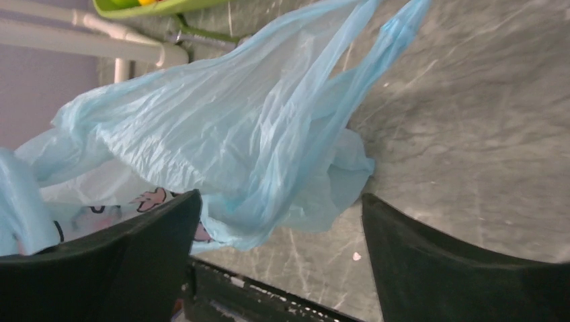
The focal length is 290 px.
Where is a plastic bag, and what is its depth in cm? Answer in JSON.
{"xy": [222, 125], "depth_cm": 14.1}
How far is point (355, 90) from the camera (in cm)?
13.6
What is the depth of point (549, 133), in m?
0.206
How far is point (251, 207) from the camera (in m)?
0.139
